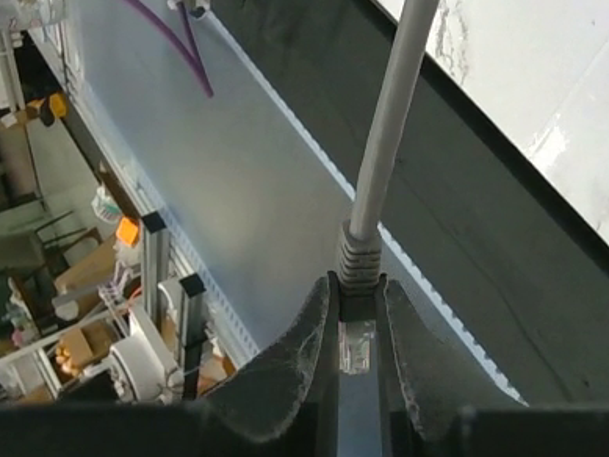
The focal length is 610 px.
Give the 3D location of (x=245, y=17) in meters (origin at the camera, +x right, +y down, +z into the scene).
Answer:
(-0.044, -0.158, 0.460)

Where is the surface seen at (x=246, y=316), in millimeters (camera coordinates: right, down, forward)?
(-65, 101, 718)

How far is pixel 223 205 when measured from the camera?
2.127 feet

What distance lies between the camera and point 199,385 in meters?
1.036

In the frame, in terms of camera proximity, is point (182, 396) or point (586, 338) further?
point (182, 396)

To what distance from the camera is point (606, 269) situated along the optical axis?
11.00 inches

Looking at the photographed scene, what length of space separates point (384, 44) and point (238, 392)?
299 millimetres

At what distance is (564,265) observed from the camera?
29.8cm

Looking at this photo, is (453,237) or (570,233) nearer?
(570,233)

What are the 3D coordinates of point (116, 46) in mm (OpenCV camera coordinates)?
(-221, -216, 741)

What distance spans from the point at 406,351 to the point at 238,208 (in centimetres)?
53.0

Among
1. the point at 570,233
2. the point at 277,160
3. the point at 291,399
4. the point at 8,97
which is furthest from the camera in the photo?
the point at 8,97

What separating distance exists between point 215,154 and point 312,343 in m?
0.530

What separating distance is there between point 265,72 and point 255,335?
0.349 meters

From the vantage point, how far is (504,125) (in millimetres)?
299

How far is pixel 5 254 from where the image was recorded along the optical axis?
518.9 centimetres

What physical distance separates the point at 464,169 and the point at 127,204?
3.175 m

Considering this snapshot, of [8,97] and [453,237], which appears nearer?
[453,237]

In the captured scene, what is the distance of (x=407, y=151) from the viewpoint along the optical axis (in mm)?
364

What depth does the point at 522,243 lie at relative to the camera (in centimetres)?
31.6

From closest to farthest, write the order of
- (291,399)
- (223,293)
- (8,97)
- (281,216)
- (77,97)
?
(291,399) → (281,216) → (223,293) → (77,97) → (8,97)

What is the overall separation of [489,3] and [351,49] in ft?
0.361

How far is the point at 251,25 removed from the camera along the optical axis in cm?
45.8
